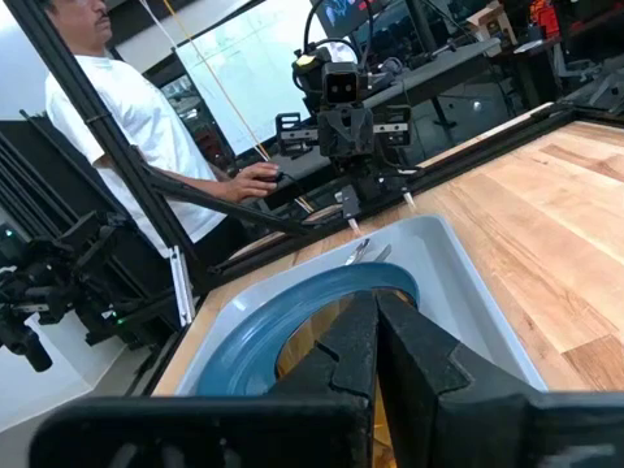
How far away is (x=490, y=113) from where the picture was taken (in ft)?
9.470

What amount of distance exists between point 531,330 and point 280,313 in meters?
0.292

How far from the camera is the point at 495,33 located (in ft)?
7.933

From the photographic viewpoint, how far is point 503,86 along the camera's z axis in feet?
8.689

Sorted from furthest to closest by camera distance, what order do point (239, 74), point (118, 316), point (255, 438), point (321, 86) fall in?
1. point (239, 74)
2. point (118, 316)
3. point (321, 86)
4. point (255, 438)

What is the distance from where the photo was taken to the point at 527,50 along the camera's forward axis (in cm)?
212.3

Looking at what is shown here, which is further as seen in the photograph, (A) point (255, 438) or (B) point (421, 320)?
(B) point (421, 320)

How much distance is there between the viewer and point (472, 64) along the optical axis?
1.051 metres

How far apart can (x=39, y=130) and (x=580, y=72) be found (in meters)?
3.793

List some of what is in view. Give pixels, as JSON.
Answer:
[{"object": "person", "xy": [122, 117]}]

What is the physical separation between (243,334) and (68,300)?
44.5cm

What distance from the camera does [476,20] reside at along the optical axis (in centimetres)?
241.4

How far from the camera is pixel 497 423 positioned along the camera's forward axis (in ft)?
0.134

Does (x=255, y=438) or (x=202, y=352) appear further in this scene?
(x=202, y=352)

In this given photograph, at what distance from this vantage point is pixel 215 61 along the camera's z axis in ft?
10.248

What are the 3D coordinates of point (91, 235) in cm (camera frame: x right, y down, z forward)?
(-48.5, 0.5, 96.1)

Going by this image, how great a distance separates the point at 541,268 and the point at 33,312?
766 mm

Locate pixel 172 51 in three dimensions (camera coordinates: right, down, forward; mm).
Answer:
(-1073, -1409, 3324)
